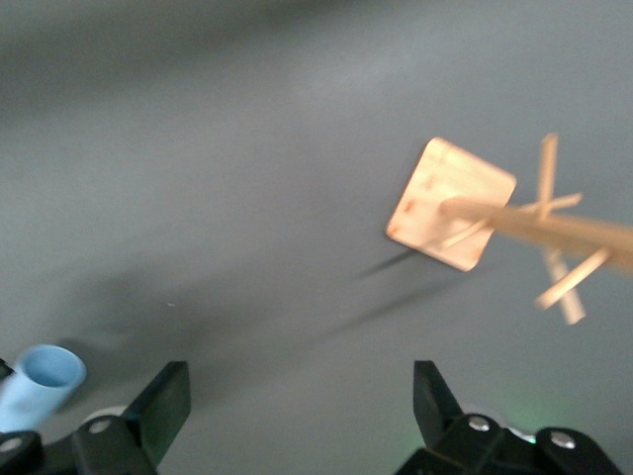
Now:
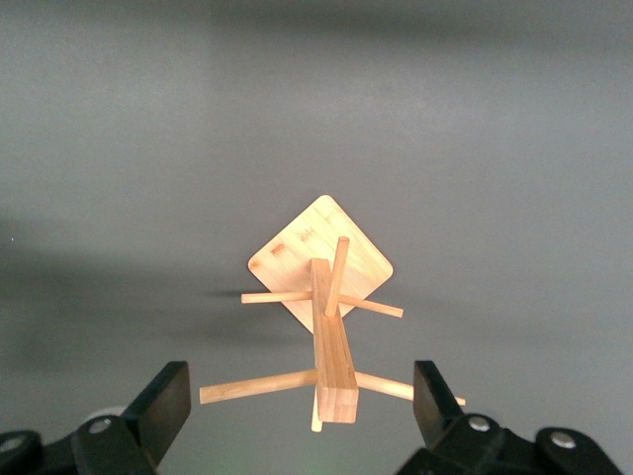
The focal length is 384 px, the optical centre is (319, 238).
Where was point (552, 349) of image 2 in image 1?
out of view
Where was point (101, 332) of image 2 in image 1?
[281, 352]
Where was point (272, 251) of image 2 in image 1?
[405, 211]
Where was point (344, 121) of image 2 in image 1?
[422, 64]
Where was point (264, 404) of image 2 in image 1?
[446, 352]
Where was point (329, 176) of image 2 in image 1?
[428, 120]
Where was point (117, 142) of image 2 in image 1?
[229, 174]
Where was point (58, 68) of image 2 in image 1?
[152, 130]
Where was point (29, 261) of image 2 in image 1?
[193, 318]
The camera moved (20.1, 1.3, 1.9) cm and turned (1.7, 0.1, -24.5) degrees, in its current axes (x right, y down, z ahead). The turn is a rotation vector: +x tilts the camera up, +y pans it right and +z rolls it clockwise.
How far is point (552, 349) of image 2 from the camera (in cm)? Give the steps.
Match in image 1: out of view, so can't triangulate
Estimated depth: about 62.3 cm
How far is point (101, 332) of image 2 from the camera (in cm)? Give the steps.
Match in image 1: (281, 352)
Lens distortion: small
Without the rotation = (281, 352) rotated by (-1.7, -0.1, 24.5) degrees = (233, 338)
Parallax in x = 233 - 101 = 132 px
Pixels from centre = 233 - 319 = -86 px
Depth = (focal length * move right - pixels from centre * move ahead) / parallax = (384 * 20.1 - (-86) * 1.9) / 132 = (7718.4 - (-163.4)) / 132 = 7881.8 / 132 = 59.7 cm
